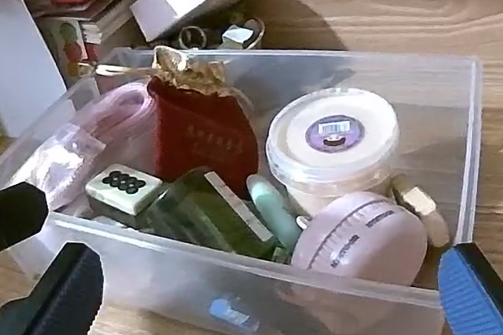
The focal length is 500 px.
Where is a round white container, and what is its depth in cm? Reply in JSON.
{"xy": [331, 143], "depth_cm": 24.1}
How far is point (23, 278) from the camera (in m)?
0.291
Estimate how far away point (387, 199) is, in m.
0.214
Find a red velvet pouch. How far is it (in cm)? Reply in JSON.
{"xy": [201, 129], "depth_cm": 28.6}
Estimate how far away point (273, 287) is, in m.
0.183
